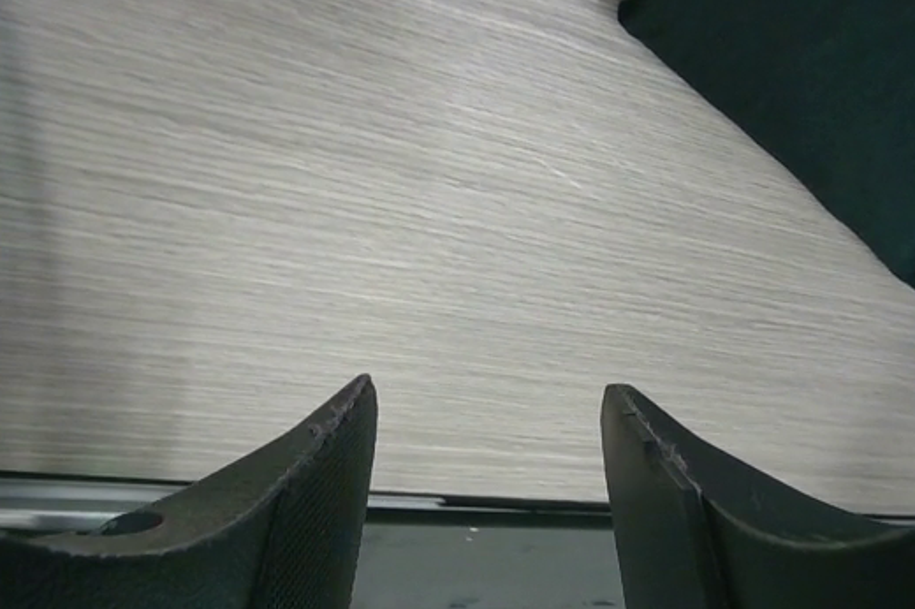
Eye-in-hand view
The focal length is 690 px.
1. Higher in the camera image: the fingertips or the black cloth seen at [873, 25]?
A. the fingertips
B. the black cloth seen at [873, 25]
B. the black cloth seen at [873, 25]
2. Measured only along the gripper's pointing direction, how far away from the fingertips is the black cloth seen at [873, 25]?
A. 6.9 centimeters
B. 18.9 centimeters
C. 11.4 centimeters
B. 18.9 centimeters
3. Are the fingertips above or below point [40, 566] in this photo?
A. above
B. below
A. above
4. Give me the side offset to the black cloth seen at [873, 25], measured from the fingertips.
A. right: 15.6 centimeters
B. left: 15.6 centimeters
A. right: 15.6 centimeters
